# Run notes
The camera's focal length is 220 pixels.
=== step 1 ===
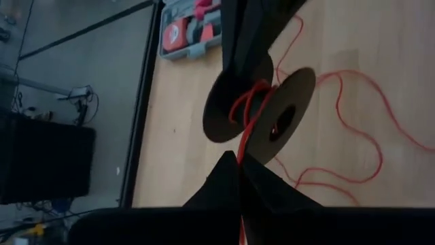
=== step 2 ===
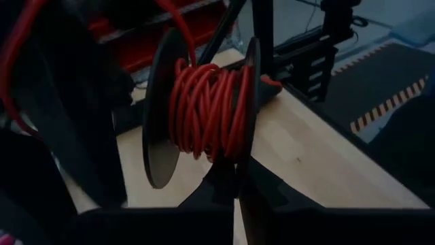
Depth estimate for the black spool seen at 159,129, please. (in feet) About 0.3 feet.
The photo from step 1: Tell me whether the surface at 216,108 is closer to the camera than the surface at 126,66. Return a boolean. True
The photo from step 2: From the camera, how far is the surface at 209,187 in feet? About 0.2 feet.
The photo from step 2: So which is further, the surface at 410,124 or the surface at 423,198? The surface at 410,124.
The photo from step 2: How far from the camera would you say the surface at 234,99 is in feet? About 0.3 feet.
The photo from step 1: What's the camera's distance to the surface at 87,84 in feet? About 7.5 feet.
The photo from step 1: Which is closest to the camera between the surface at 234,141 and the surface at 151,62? The surface at 234,141.
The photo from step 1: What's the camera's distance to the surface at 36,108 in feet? About 9.5 feet.
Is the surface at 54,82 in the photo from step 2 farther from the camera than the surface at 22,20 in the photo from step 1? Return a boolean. False
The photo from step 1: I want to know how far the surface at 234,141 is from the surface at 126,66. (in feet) About 6.3 feet.
